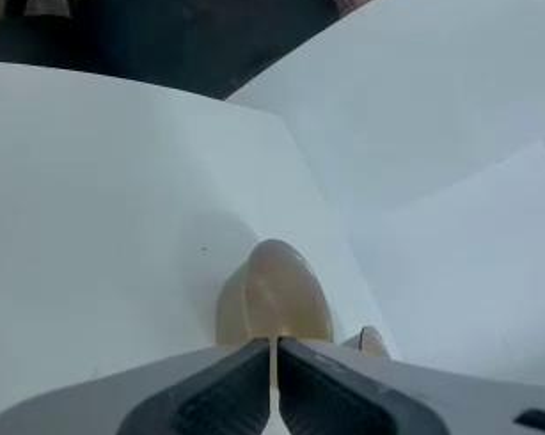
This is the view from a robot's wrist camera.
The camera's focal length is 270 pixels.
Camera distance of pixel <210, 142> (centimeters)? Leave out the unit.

27.1

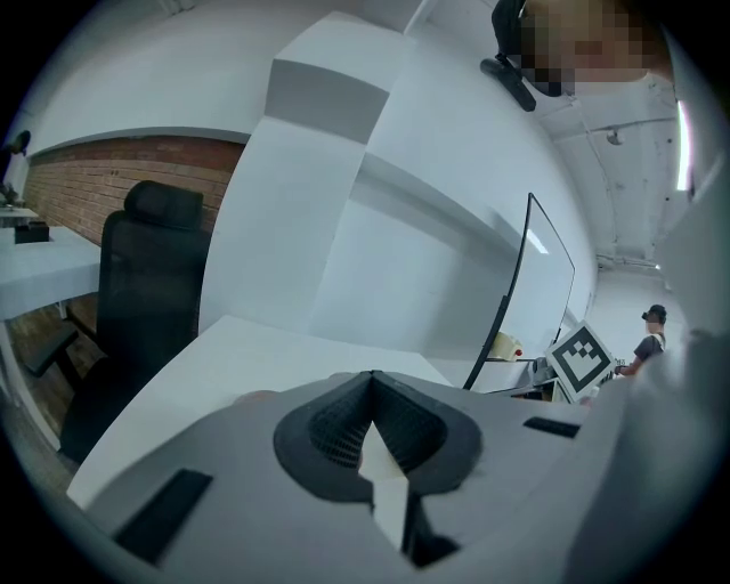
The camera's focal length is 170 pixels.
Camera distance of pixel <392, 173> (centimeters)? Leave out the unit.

62.3

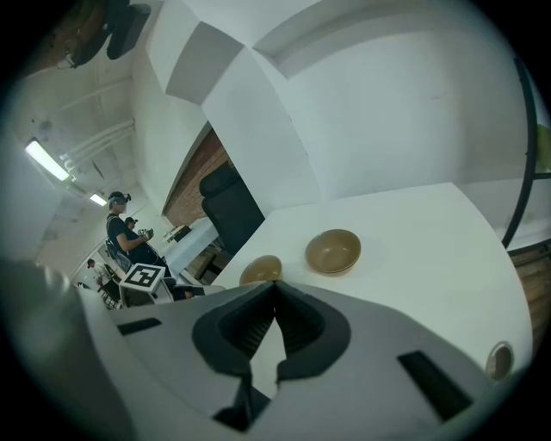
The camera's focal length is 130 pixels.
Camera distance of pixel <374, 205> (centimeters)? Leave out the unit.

35.5

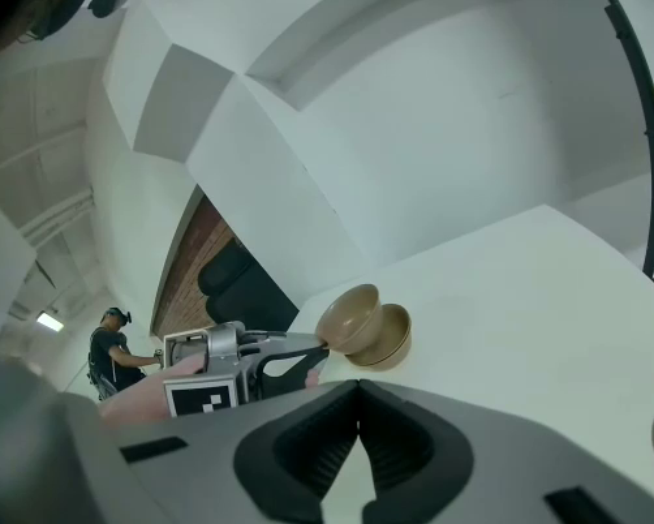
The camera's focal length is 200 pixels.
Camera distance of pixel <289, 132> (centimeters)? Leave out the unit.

50.1

